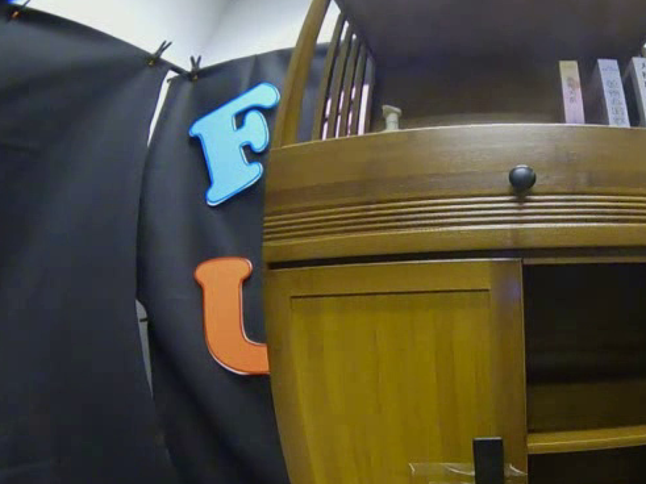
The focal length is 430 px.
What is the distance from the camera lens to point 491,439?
0.320 m

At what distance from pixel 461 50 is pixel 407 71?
0.407 ft

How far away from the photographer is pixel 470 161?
15.19 inches

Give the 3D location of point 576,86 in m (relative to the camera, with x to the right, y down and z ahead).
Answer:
(0.355, -0.302, 0.540)

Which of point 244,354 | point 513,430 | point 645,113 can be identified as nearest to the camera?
point 513,430

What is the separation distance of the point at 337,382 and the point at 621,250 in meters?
0.318

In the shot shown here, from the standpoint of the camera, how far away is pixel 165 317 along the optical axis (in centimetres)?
99.4

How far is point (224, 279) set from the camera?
3.192 ft

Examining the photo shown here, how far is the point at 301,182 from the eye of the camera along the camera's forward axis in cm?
45.1

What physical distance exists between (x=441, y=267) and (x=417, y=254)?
0.028m

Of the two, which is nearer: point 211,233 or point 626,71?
point 626,71

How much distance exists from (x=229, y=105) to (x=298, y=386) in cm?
90.1

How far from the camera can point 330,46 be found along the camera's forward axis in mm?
616

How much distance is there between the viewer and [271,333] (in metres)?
0.437

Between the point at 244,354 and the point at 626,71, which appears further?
the point at 244,354

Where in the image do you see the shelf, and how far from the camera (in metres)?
(632, 414), 0.343 metres

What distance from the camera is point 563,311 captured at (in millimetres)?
615

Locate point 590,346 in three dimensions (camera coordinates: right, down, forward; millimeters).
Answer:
(446, 195, 584)

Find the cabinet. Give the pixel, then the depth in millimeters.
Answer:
(513, 195), 362 millimeters
